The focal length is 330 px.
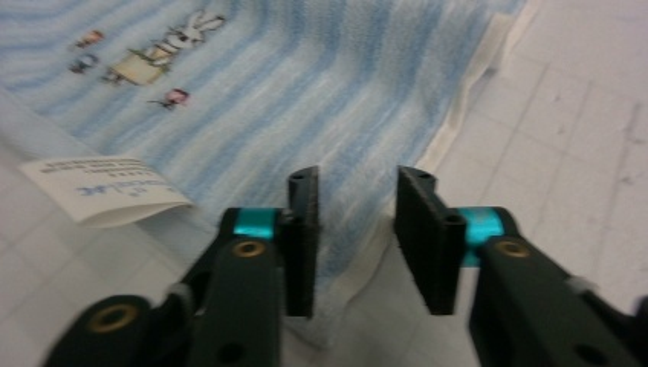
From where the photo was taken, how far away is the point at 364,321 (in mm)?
96

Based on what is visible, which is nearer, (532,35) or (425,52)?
(425,52)

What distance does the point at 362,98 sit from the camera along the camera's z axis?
0.139 meters

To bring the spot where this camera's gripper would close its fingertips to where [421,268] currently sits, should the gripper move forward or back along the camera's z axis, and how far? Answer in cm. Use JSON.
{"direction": "back", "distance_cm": 3.3}

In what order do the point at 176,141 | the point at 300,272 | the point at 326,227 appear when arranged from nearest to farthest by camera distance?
the point at 300,272 → the point at 326,227 → the point at 176,141

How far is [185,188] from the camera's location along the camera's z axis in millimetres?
117

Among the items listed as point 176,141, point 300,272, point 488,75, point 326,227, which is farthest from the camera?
point 488,75

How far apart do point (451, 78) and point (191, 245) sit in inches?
4.62

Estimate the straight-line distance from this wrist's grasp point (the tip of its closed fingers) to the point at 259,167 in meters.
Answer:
0.034

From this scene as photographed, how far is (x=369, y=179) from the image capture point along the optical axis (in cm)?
10.3

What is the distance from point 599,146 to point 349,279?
116mm

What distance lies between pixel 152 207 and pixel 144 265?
18 millimetres

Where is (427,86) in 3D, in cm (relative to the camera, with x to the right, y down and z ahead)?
(4.3, -4.1, 13.7)

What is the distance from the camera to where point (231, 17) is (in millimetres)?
163

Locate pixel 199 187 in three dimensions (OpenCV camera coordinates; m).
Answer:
(-0.044, 0.001, 0.117)

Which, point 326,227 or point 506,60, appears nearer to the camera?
point 326,227

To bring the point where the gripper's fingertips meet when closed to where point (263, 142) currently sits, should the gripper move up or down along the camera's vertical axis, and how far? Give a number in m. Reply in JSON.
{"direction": "up", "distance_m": 0.024}

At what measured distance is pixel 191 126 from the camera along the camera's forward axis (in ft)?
0.427

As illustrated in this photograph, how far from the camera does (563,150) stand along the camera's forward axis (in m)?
0.131

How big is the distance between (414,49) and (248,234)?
0.345 feet

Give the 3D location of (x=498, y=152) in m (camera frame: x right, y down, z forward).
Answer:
(0.069, -0.013, 0.129)

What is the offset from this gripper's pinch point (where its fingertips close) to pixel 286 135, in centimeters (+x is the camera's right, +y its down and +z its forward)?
(-2.3, -2.7, 1.7)

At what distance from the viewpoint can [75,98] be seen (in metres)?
0.135

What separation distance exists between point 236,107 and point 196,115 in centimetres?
1.6

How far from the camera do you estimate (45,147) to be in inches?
4.80
